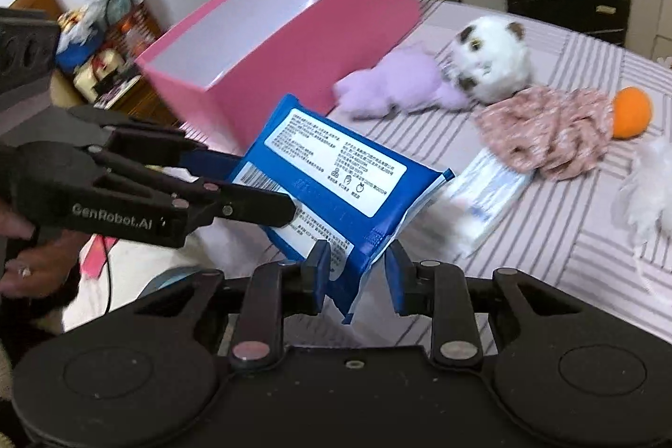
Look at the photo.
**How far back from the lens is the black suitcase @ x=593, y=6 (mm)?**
approximately 644 mm

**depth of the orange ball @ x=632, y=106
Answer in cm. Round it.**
approximately 22 cm

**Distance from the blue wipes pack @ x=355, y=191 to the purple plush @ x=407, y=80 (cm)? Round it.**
approximately 17 cm

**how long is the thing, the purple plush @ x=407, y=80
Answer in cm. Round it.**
approximately 10 cm

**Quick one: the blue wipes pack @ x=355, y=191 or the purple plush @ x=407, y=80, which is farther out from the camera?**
the purple plush

